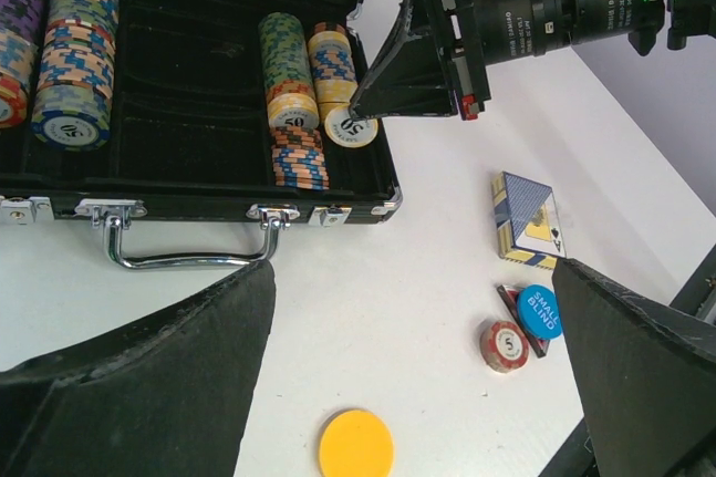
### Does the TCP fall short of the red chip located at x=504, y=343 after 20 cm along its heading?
no

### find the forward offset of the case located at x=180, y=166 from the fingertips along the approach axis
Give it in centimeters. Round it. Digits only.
16

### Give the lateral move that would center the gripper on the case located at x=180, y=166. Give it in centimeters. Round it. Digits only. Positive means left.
17

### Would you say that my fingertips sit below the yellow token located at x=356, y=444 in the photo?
no

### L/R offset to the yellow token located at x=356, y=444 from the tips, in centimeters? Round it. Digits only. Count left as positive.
4

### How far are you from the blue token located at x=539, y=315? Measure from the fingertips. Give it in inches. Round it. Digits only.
12

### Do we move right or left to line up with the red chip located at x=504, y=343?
right

